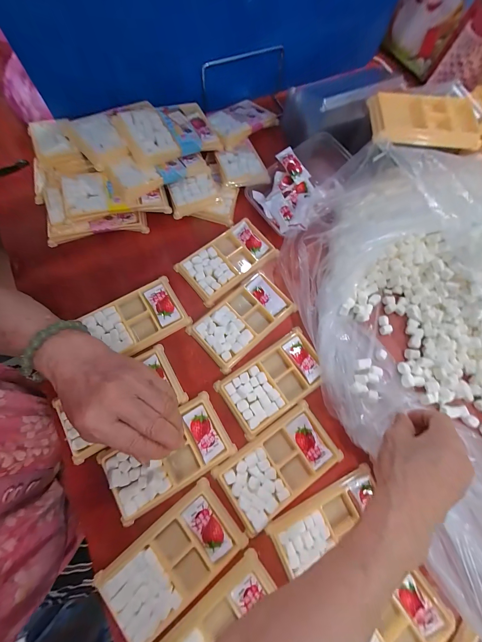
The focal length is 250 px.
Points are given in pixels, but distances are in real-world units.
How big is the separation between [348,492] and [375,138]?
1.414ft

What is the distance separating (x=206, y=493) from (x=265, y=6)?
0.598m

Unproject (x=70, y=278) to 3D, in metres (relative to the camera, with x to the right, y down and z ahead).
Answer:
(-0.239, -0.059, 0.356)

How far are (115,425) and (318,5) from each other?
0.595 m

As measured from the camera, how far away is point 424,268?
36.2 centimetres

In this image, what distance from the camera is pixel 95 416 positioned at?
0.198m

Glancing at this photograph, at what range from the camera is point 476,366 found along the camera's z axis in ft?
1.103

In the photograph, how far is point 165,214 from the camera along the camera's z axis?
14.59 inches

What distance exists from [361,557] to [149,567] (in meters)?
0.205

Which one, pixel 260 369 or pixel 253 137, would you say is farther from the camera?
pixel 253 137

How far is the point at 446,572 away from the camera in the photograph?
0.846ft

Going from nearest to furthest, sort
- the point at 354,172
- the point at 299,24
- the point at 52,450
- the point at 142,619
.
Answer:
the point at 142,619 → the point at 52,450 → the point at 354,172 → the point at 299,24

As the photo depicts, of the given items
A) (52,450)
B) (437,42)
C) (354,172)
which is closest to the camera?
(52,450)

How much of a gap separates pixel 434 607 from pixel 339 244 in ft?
1.339

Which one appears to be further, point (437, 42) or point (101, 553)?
point (437, 42)

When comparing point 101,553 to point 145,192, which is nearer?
point 101,553

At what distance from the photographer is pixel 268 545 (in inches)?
10.90

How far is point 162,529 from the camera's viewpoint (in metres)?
0.268

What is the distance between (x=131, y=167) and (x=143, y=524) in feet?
1.435

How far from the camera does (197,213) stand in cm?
38.7

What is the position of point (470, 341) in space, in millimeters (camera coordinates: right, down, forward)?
(302, 28, 335)

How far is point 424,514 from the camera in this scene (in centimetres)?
20.2

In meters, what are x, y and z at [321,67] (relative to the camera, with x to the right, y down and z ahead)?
(0.162, -0.509, 0.509)
